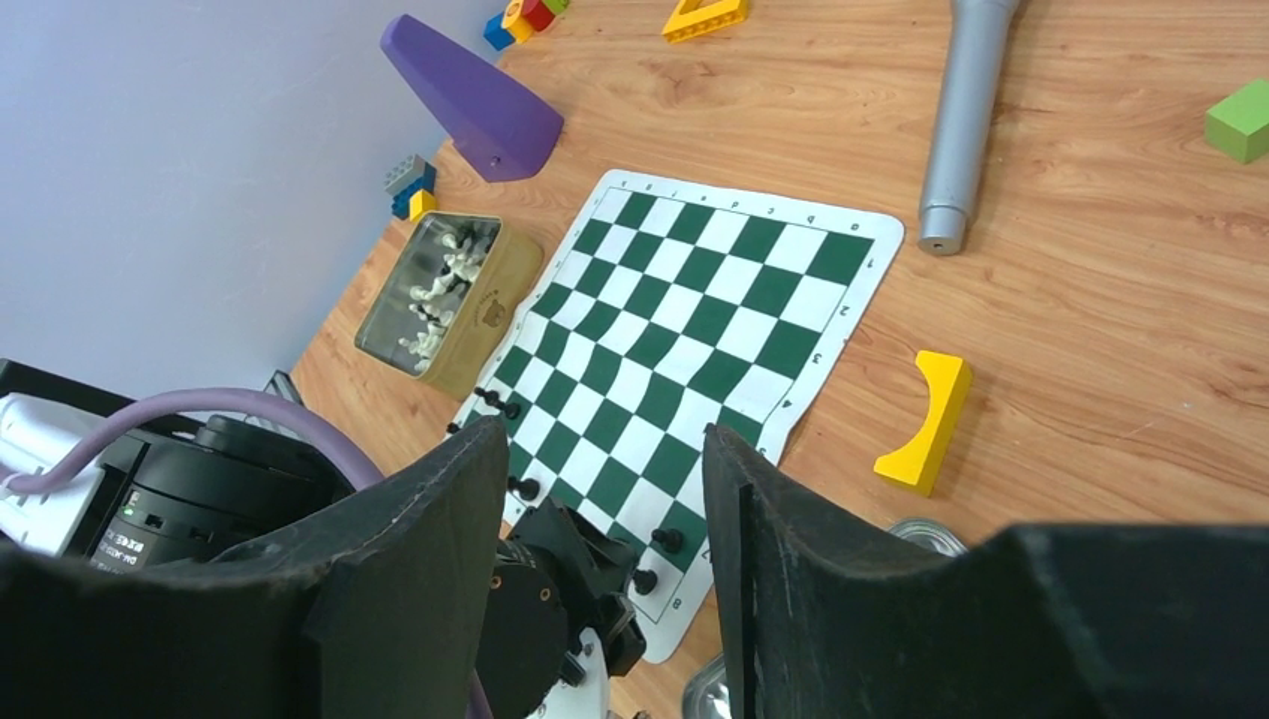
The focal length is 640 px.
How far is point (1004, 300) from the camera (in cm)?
37.0
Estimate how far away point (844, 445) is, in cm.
39.2
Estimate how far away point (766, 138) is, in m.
0.54
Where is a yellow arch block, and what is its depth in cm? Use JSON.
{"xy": [910, 465], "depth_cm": 33.9}
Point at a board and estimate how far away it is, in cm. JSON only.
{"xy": [689, 313], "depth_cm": 51.0}
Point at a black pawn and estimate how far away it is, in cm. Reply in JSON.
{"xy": [668, 538], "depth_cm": 42.7}
